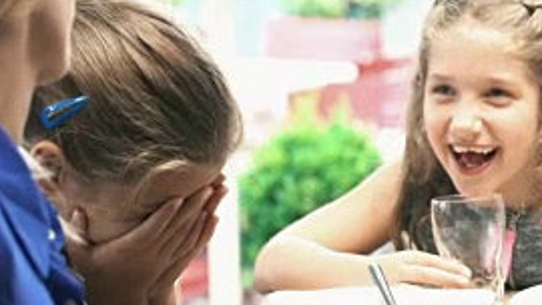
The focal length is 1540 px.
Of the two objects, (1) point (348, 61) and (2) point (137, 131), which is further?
(1) point (348, 61)

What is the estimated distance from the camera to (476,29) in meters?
2.42

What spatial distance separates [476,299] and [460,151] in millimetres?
583

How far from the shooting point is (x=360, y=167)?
440 centimetres

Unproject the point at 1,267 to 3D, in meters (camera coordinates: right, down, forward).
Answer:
(-0.18, 0.08, 1.06)

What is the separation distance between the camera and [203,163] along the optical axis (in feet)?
5.87

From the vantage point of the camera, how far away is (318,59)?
460cm

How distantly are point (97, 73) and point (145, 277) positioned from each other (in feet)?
0.81

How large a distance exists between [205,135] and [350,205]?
69 cm

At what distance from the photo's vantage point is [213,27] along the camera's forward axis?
4381 mm

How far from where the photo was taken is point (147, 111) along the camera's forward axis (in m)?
1.76

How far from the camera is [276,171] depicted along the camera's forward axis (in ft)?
14.5

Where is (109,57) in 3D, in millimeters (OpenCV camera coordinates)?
(-182, -108, 1766)

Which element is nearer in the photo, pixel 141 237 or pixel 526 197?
pixel 141 237

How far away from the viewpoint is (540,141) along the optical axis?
7.84 feet

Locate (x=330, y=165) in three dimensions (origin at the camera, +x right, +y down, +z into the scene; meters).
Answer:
(0.17, 0.04, 4.40)

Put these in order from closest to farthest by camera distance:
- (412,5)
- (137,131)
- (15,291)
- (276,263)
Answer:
(15,291) < (137,131) < (276,263) < (412,5)

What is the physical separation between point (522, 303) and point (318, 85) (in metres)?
2.63

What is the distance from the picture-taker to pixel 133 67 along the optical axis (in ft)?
5.79

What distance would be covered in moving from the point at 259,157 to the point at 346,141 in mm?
252

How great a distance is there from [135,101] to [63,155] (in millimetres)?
109

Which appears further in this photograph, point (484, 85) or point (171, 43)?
point (484, 85)

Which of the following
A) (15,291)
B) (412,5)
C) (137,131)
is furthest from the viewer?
(412,5)
